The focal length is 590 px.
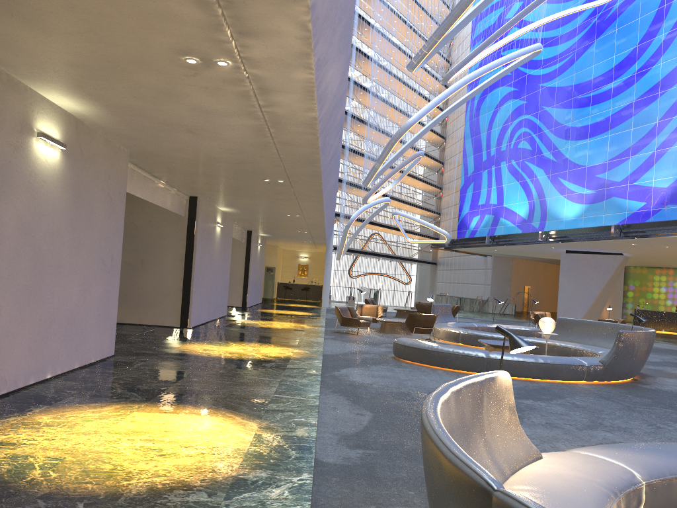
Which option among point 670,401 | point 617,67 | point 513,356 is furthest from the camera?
point 617,67

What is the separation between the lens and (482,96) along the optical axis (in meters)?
39.4

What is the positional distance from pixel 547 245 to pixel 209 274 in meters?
21.6

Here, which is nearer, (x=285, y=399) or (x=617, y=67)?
(x=285, y=399)

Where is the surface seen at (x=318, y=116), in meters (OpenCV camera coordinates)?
(-0.24, -1.88, 7.02)

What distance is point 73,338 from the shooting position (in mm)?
8164

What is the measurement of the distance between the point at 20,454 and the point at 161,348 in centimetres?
653

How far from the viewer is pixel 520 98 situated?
3520cm

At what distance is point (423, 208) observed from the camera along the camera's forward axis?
56862 mm

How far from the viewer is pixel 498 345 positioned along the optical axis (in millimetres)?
12483

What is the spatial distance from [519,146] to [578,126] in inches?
199

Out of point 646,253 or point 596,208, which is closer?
point 596,208

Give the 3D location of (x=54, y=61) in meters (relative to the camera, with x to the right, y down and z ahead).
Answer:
(-2.74, -2.06, 5.66)

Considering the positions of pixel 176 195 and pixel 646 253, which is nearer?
pixel 176 195

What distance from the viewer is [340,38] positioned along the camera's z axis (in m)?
5.76

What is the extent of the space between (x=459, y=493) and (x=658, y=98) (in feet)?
93.4

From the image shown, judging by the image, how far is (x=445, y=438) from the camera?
2145 mm

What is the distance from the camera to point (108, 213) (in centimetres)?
911

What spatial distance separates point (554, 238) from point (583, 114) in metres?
6.56

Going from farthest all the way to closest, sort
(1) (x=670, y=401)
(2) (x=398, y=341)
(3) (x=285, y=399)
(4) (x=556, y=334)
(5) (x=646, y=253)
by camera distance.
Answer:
(5) (x=646, y=253), (4) (x=556, y=334), (2) (x=398, y=341), (1) (x=670, y=401), (3) (x=285, y=399)

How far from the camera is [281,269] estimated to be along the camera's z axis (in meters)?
42.9

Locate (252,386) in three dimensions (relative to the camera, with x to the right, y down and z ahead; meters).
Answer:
(-1.18, 1.54, 8.03)

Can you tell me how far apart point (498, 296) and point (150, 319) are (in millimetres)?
35271
